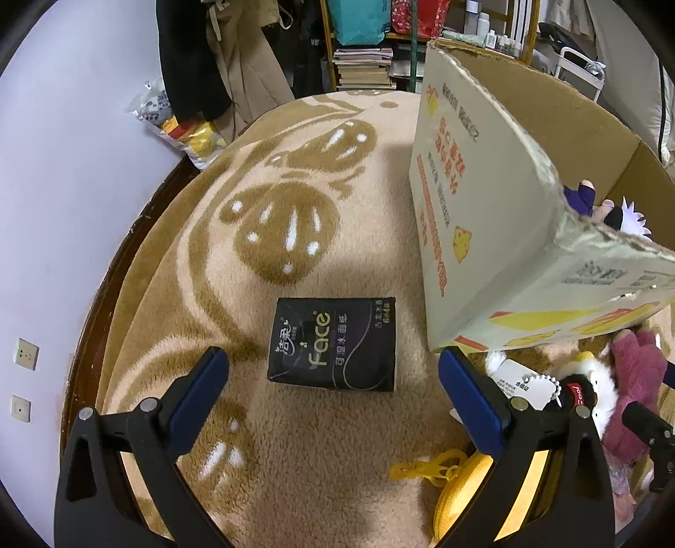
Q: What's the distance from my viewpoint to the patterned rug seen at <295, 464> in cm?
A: 11.5 cm
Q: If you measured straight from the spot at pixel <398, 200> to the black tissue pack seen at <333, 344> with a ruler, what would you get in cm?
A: 12.4 cm
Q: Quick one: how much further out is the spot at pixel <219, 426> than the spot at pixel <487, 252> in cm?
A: 6.8 cm
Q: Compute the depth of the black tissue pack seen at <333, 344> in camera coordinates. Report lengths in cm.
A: 12.2 cm
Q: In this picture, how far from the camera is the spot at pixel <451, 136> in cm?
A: 8.5 cm
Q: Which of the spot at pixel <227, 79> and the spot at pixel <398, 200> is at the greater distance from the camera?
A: The spot at pixel <227, 79>
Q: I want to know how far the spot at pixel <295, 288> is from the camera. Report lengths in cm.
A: 17.2 cm
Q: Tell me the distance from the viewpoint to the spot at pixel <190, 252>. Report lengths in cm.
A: 20.4 cm
